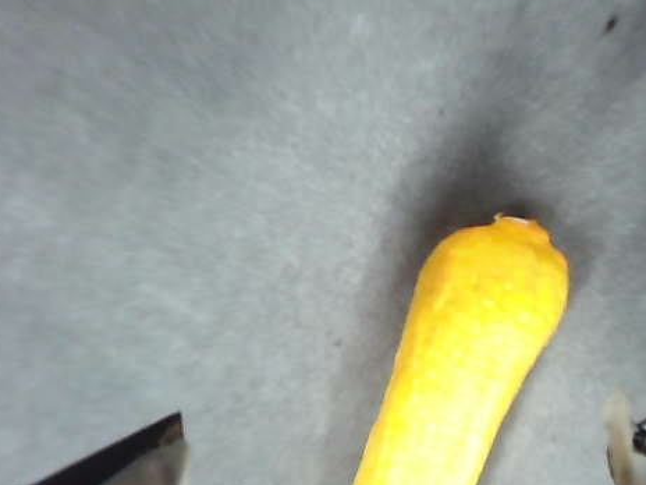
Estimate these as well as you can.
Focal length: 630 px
Do you know how far the fingertips are from the yellow corn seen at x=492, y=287? Round it.
That's about 5 cm.

